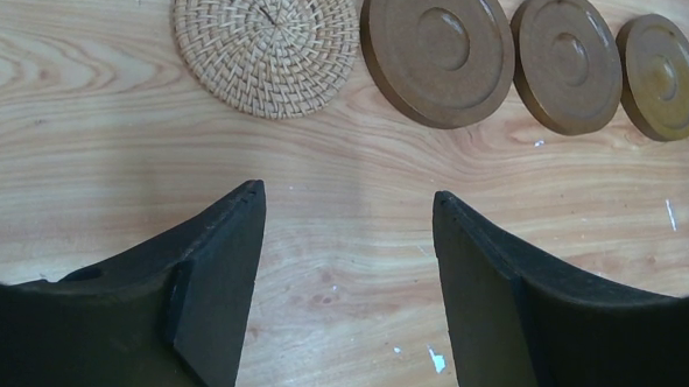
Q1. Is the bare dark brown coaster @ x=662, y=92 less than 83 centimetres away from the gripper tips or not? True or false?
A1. true

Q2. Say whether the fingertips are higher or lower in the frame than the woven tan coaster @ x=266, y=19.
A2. In the frame, the fingertips appear lower than the woven tan coaster @ x=266, y=19.

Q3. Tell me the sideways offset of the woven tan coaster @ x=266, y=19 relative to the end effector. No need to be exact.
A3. For the woven tan coaster @ x=266, y=19: 4 centimetres left.

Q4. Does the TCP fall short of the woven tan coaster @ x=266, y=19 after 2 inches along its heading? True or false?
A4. true

